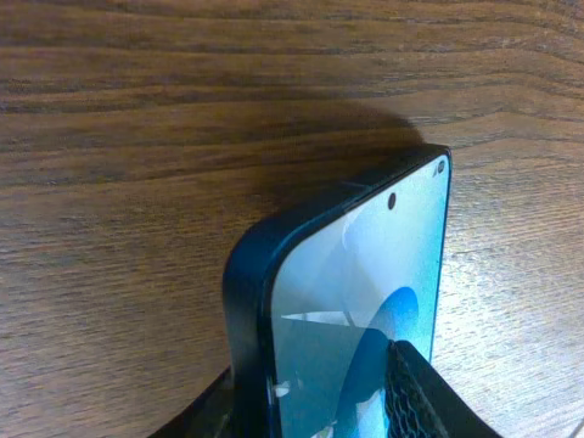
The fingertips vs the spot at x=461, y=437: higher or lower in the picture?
higher
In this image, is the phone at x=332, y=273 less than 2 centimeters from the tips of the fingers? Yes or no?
no
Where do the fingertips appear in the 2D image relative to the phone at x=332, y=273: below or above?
below
